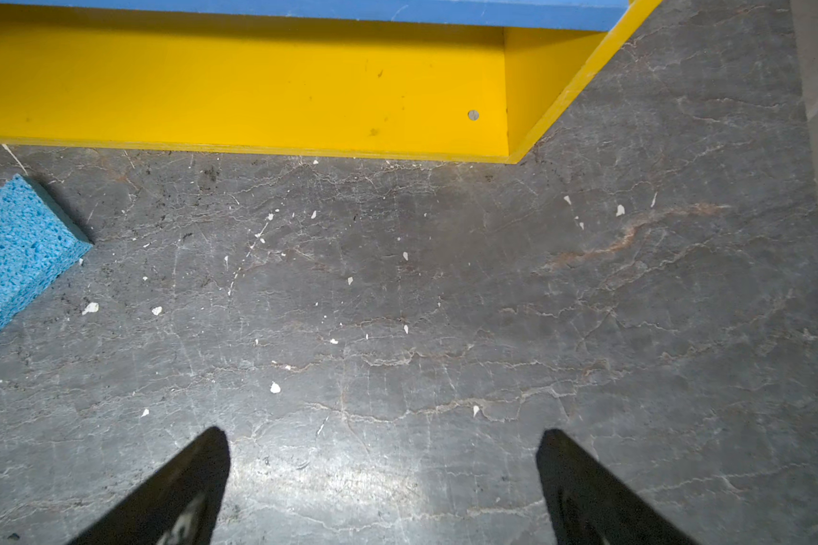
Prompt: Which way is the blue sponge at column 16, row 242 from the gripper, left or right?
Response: left

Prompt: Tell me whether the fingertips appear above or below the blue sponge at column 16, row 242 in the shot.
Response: below

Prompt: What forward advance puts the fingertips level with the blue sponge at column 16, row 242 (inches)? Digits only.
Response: 6.3

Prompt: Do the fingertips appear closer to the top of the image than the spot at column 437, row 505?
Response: yes

